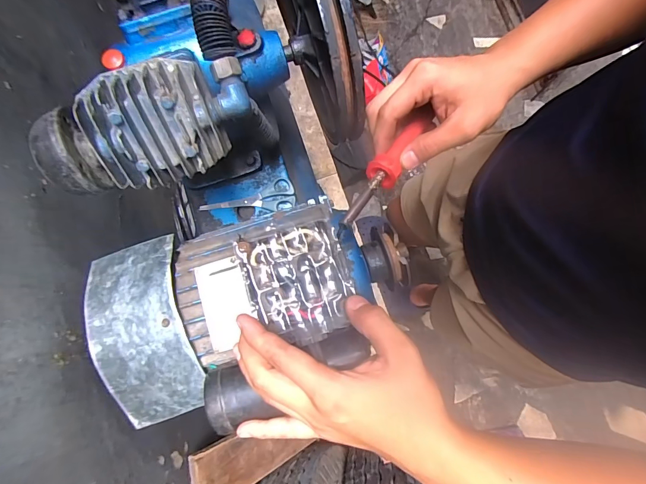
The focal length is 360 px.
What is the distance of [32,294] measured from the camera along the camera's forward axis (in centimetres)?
30.9

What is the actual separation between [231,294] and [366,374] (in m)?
0.15

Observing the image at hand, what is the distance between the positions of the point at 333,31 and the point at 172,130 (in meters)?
0.19

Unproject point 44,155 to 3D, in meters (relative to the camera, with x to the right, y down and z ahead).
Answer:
(-0.231, -0.072, 0.299)

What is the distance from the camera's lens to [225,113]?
13.18 inches

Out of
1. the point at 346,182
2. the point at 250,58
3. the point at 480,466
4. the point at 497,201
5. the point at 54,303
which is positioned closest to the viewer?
the point at 480,466

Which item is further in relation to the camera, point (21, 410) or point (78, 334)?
point (78, 334)

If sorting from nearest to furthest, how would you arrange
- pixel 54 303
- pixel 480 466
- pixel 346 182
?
pixel 480 466, pixel 54 303, pixel 346 182

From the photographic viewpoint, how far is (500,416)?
126.3 cm

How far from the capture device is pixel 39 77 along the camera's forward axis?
0.43 meters

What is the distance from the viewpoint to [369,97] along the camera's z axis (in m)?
1.28

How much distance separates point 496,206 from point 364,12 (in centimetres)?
135.6

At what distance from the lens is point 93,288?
13.79 inches

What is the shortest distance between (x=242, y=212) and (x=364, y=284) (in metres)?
0.29

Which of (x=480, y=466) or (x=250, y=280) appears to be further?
(x=250, y=280)

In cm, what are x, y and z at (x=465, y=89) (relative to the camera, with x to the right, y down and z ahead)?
(12.1, -12.9, 30.8)

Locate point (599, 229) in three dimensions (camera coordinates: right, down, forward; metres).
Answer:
(0.207, -0.009, 0.272)

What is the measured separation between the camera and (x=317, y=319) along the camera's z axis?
29.8 centimetres

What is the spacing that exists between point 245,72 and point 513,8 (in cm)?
134.3

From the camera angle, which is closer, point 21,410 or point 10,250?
point 21,410

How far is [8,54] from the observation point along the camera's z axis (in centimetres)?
38.2

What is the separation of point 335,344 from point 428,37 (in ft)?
4.91

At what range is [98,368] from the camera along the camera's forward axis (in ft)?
1.08
